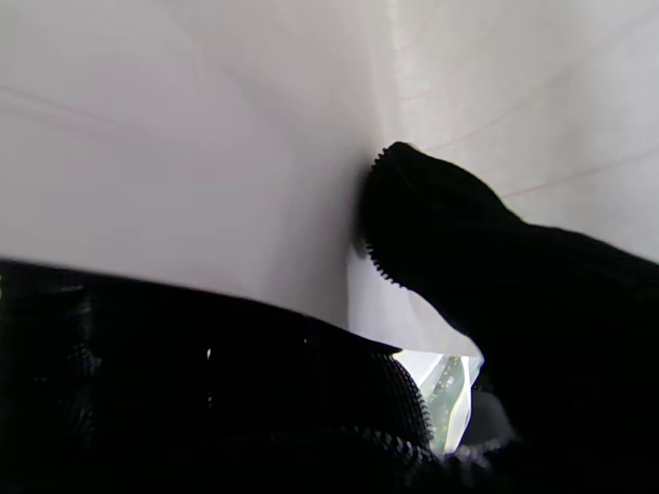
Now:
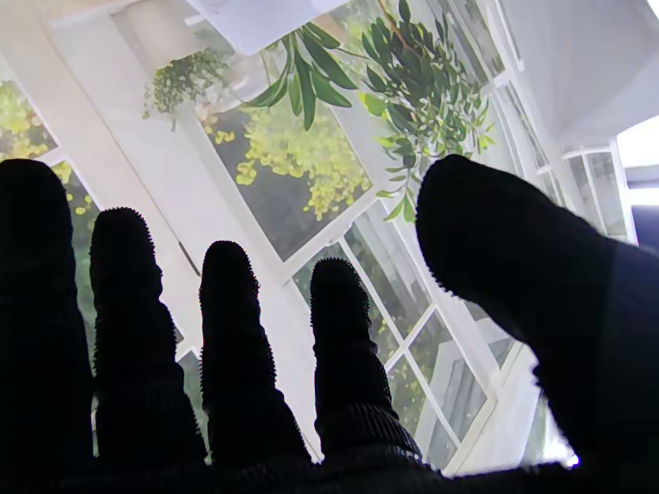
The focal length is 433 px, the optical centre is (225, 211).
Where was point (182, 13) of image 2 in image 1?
out of view
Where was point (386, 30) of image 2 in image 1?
out of view
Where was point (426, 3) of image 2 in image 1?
out of view
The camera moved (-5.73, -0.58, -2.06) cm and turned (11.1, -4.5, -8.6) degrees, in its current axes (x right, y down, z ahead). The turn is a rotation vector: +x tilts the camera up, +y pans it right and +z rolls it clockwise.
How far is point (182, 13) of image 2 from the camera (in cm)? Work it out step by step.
Same point in image 1: out of view, so can't triangulate
Estimated depth ≈ 45.4 cm
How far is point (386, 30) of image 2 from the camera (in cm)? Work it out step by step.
Same point in image 1: out of view, so can't triangulate
Estimated depth ≈ 62.2 cm
